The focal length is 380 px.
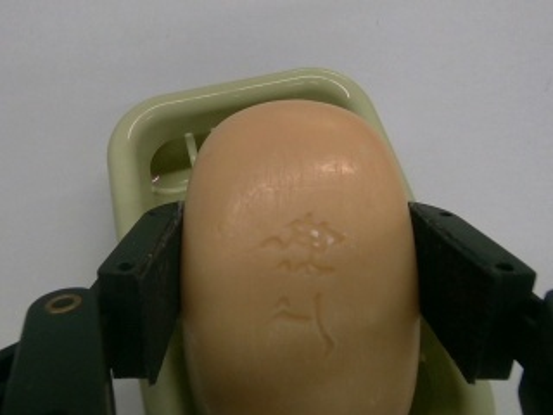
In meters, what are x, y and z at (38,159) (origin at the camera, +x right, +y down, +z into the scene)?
(-0.091, -0.018, 0.138)

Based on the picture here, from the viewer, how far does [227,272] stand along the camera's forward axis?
7.4 cm

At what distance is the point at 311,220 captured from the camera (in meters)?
0.08

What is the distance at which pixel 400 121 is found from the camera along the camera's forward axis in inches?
6.24

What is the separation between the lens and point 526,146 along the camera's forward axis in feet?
0.53

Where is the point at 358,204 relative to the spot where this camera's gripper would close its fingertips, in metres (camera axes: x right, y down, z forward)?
(0.014, -0.008, -0.035)

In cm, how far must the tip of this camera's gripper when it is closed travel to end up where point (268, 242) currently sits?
3.9

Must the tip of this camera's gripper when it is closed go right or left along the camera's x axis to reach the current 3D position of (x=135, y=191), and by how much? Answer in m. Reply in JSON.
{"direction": "left", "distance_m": 0.044}

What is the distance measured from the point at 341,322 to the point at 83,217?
10.3cm

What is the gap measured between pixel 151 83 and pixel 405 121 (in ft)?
0.35

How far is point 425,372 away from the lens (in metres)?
0.10

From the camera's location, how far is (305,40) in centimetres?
16.8

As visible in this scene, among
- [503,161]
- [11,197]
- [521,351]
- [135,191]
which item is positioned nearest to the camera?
[521,351]

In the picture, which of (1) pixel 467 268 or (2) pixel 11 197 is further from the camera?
(2) pixel 11 197

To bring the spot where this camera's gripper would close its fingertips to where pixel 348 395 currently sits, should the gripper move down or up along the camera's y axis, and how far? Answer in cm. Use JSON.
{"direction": "down", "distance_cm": 2.9}

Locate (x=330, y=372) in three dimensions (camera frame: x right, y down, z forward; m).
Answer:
(0.010, 0.032, 0.073)

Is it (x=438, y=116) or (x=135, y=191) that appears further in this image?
(x=438, y=116)

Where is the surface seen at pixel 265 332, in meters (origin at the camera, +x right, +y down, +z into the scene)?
(-0.002, 0.024, 0.072)

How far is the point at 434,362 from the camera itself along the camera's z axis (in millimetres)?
95

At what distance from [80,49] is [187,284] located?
13.1 centimetres

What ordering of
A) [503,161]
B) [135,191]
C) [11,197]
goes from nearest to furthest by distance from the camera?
1. [135,191]
2. [11,197]
3. [503,161]

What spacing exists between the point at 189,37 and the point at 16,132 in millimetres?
81

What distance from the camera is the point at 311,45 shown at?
0.17 metres

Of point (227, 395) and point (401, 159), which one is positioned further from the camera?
point (401, 159)

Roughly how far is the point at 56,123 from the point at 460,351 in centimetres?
15.4

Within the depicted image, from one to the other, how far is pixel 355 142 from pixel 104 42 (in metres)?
0.13

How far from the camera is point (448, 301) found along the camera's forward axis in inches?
3.09
